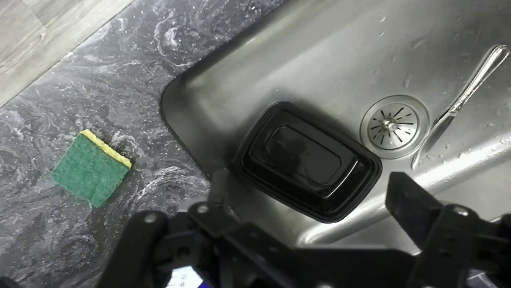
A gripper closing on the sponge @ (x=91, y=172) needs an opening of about seven centimetres.
